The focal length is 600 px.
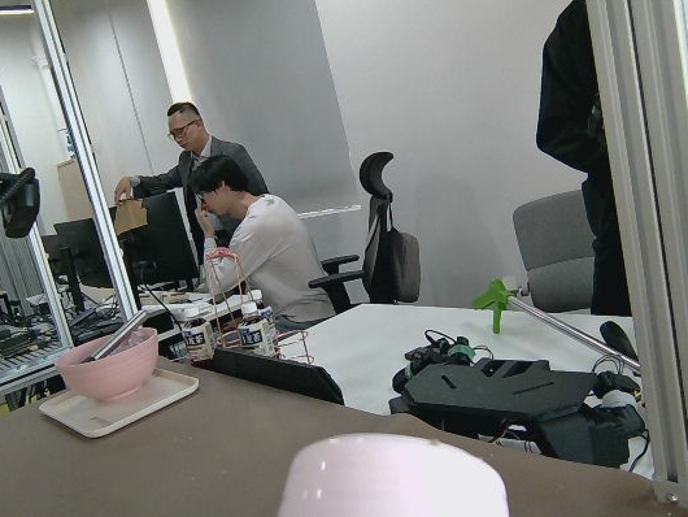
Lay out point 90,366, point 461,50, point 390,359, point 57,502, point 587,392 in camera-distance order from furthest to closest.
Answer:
point 461,50 > point 390,359 > point 90,366 > point 57,502 > point 587,392

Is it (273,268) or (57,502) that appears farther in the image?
(273,268)

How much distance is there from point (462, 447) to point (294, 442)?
0.769 feet

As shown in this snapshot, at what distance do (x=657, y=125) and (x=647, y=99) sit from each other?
21 mm

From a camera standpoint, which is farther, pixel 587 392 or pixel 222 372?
pixel 222 372

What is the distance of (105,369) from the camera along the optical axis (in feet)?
3.60

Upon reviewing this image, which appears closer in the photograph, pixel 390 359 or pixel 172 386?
pixel 172 386

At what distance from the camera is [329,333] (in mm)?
1628

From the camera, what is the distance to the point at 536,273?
2.32 meters

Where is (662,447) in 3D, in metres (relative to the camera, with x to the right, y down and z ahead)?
(0.270, 0.160, 0.514)

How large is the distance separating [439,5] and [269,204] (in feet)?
3.97

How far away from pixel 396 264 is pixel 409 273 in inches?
2.88

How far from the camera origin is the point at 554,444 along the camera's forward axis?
683 millimetres

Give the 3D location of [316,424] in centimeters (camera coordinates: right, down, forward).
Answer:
(-4.0, 23.4, 84.6)

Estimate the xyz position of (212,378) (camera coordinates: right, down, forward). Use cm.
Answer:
(-25.3, 23.1, 114.6)

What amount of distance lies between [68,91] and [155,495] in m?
0.94

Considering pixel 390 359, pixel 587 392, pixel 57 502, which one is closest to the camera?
pixel 587 392

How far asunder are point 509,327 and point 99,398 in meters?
0.87

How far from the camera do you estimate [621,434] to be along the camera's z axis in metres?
0.72

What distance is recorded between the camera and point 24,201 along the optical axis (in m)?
0.57

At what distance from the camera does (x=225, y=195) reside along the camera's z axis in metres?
2.62

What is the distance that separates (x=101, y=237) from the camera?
53.14 inches

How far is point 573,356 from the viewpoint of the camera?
3.670 ft
